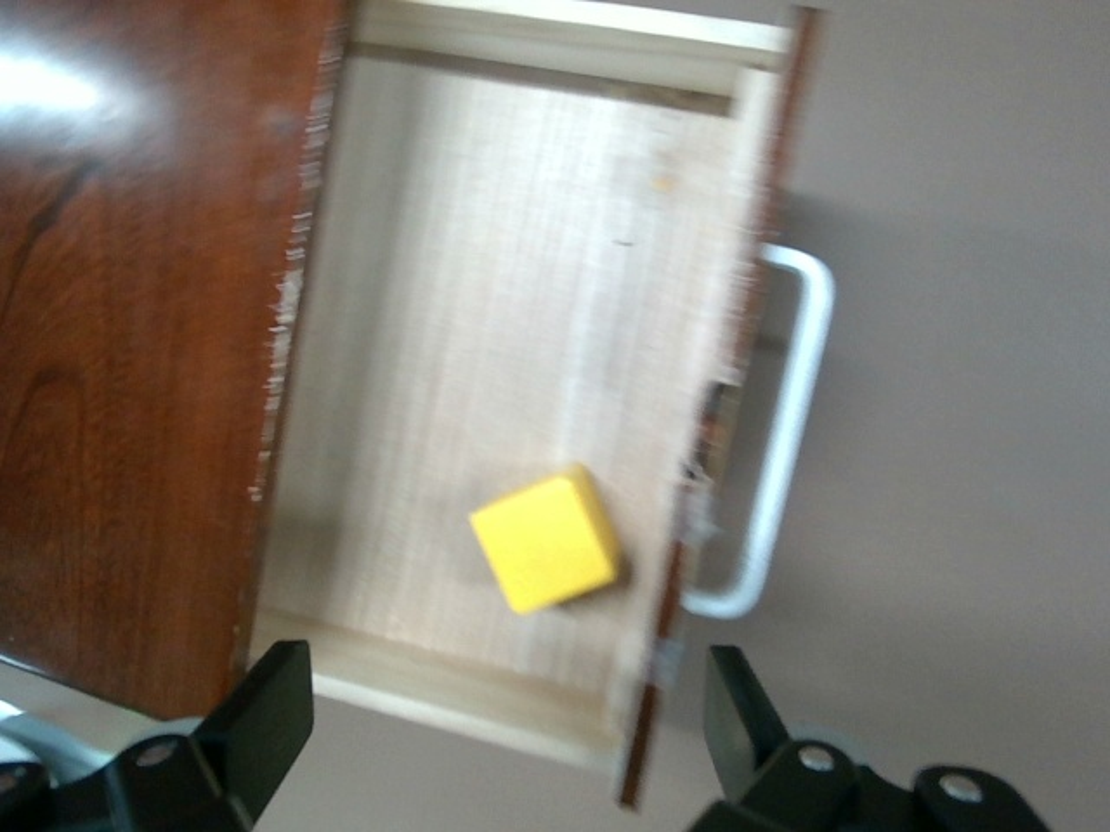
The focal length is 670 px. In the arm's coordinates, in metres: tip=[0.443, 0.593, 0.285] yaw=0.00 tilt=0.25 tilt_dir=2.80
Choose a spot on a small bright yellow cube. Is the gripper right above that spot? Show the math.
Small bright yellow cube: at (545, 536)
Going straight down, the gripper lands at: (612, 532)
Gap right in the image ≈ -0.029 m
Gap up in the image ≈ 0.001 m
Image right, in the arm's axes = (cos(yaw), sin(yaw)) = (cos(0.00), sin(0.00)) = (1.000, 0.000)
Image up, in the arm's axes = (-sin(yaw), cos(yaw)) = (0.000, 1.000)
Move = gap right × image right + gap up × image up = -0.029 × (1.000, 0.000) + 0.001 × (0.000, 1.000) = (-0.029, 0.001) m
Goal = tip + move = (0.443, 0.593) + (-0.029, 0.001) = (0.414, 0.594) m
Length of the move = √((-0.029)² + 0.001²) = 0.029 m
Lined up (within 0.02 m)? 0.029 ≥ 0.02, so no
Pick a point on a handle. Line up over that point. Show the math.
Handle: at (731, 602)
Going straight down, the gripper lands at: (612, 532)
Gap right in the image ≈ 0.054 m
Gap up in the image ≈ -0.035 m
Image right, in the arm's axes = (cos(yaw), sin(yaw)) = (cos(0.00), sin(0.00)) = (1.000, 0.000)
Image up, in the arm's axes = (-sin(yaw), cos(yaw)) = (0.000, 1.000)
Move = gap right × image right + gap up × image up = 0.054 × (1.000, 0.000) + (-0.035) × (0.000, 1.000) = (0.054, -0.035) m
Goal = tip + move = (0.443, 0.593) + (0.054, -0.035) = (0.497, 0.558) m
Length of the move = √(0.054² + (-0.035)²) = 0.064 m
Already lined up (within 0.02 m)? 0.064 ≥ 0.02, so no
